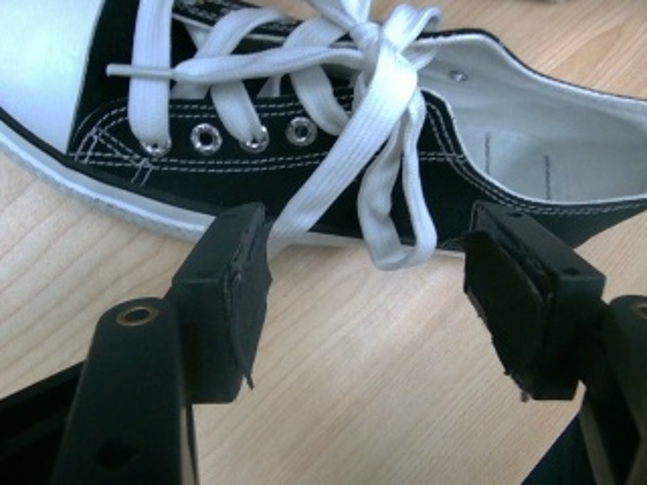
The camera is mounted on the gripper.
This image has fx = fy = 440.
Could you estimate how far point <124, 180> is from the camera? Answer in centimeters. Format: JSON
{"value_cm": 14.8}

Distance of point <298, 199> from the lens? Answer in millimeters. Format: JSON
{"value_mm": 136}

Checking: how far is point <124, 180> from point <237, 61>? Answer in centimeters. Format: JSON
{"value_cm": 5.5}

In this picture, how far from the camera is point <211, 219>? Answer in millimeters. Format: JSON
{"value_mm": 154}

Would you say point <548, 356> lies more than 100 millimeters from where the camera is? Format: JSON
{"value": false}

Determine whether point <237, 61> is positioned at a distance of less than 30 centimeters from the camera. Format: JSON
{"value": true}

